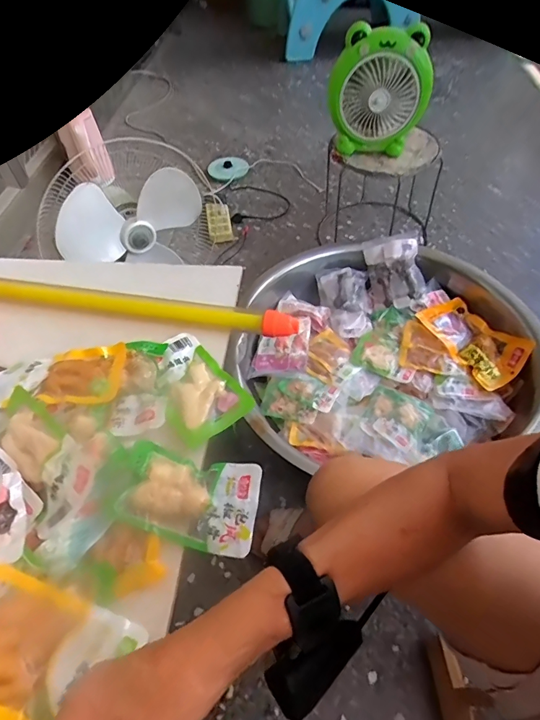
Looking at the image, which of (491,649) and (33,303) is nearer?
(491,649)

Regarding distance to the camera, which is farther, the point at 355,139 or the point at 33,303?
the point at 355,139

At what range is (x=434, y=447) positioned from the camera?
2.643 ft

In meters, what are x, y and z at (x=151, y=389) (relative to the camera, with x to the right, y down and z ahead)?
(-0.125, 0.031, 0.451)

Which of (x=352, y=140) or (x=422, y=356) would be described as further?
(x=352, y=140)

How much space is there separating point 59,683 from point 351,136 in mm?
1173

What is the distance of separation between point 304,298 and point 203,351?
0.636 m

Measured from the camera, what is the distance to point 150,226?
39.85 inches

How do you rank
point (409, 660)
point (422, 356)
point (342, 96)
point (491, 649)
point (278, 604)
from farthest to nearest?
point (342, 96), point (422, 356), point (409, 660), point (491, 649), point (278, 604)

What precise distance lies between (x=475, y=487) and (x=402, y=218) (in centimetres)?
130.0

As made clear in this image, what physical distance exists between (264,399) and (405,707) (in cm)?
57.6

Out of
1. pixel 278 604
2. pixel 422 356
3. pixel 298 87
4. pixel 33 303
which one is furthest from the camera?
pixel 298 87

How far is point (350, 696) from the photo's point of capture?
66.8 cm

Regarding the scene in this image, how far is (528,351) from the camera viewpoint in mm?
858

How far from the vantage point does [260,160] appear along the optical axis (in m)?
1.677

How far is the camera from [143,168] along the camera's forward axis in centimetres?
163.2

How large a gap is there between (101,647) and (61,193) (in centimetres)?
86.1

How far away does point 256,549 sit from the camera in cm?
79.0

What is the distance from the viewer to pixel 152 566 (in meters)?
0.352

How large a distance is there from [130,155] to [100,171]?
146mm

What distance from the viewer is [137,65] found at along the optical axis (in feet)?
7.586

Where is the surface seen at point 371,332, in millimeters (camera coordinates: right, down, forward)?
(244, -66, 1024)

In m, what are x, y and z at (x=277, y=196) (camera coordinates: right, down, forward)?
(0.028, -0.591, 1.538)
